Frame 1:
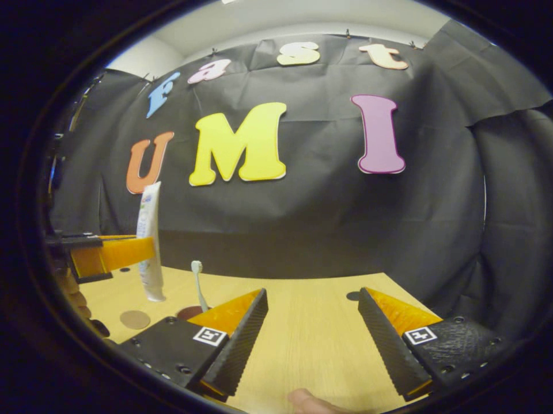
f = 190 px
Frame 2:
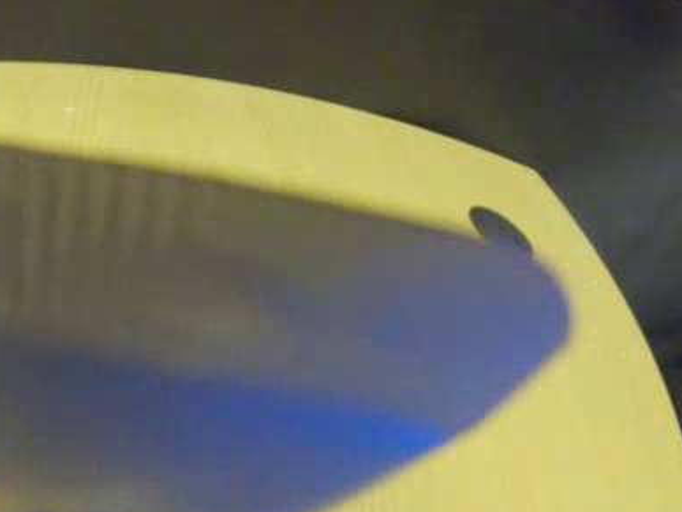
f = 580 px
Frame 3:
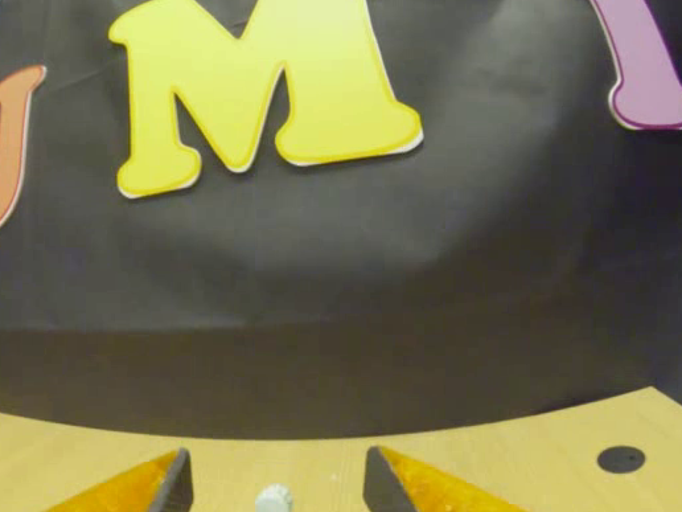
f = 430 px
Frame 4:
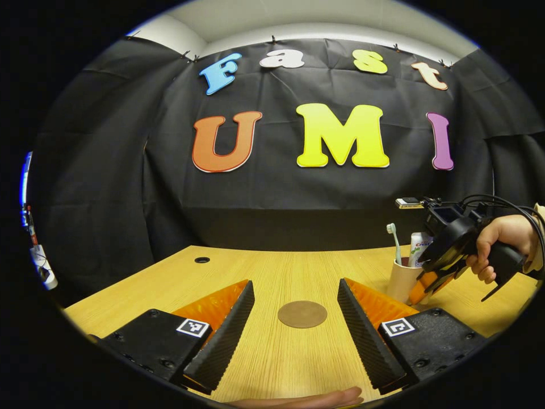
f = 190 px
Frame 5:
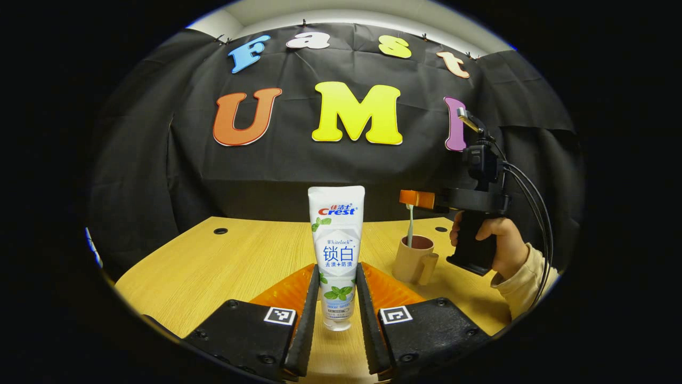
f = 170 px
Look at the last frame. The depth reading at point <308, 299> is 8 centimetres.
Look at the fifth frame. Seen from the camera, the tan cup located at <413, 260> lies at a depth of 28 centimetres.
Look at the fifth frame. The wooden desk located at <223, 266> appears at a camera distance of 29 centimetres.
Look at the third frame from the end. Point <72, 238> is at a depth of 44 centimetres.
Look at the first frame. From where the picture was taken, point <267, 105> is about 55 centimetres away.
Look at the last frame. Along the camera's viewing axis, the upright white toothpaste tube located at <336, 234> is 11 centimetres out.
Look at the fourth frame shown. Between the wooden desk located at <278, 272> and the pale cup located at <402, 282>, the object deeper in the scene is the wooden desk.
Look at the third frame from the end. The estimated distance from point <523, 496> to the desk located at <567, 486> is 5 centimetres.
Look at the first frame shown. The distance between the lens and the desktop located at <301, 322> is 30 centimetres.
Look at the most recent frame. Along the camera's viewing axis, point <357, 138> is 60 centimetres out.
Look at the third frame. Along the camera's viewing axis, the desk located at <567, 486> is 29 centimetres out.
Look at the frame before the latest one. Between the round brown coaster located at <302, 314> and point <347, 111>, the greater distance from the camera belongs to point <347, 111>.
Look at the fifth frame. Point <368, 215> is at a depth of 66 centimetres.
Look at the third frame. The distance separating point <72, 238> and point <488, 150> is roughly 48 centimetres.
